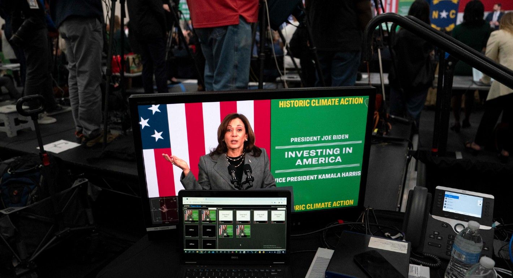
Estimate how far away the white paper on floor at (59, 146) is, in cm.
271.7
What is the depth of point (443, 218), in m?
0.994
